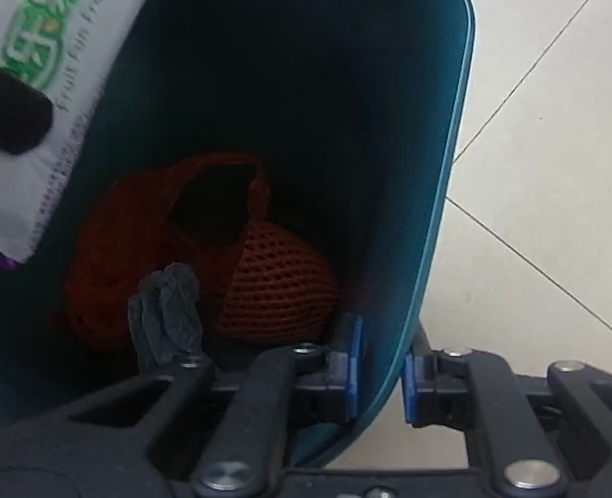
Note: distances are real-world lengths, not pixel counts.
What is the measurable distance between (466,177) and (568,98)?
0.570 feet

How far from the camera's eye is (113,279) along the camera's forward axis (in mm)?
319

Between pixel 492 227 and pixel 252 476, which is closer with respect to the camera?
pixel 252 476

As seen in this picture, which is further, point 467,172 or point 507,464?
point 467,172

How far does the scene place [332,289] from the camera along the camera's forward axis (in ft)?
1.056

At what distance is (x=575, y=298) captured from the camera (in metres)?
0.406

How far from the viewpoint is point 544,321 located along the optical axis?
397mm

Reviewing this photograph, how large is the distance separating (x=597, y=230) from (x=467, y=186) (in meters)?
0.135

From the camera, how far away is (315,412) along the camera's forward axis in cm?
9.3

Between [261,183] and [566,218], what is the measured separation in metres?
0.282

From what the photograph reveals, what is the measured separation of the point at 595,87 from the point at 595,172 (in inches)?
4.69

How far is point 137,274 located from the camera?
324 millimetres

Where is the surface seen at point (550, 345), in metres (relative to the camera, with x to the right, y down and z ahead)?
(0.195, 0.082, 0.389)

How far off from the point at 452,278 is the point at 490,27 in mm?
304

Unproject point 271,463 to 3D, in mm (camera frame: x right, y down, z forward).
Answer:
(-5, 27, 62)

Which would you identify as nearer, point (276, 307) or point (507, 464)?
point (507, 464)

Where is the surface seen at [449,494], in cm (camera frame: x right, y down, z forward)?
(1.6, 2.9, 5.5)

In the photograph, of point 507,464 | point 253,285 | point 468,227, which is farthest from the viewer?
point 468,227

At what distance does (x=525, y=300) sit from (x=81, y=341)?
1.102 feet

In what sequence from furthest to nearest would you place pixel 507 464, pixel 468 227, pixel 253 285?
1. pixel 468 227
2. pixel 253 285
3. pixel 507 464

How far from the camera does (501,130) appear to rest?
1.522 ft

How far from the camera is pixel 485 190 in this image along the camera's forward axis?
0.438 metres

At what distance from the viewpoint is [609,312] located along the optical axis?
403 millimetres
